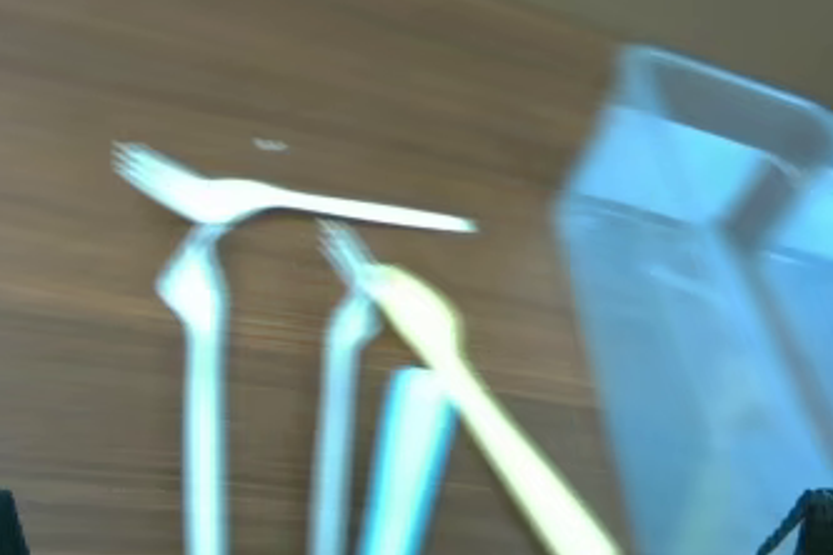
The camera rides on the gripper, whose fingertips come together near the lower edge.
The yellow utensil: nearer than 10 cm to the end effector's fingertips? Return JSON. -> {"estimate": false}
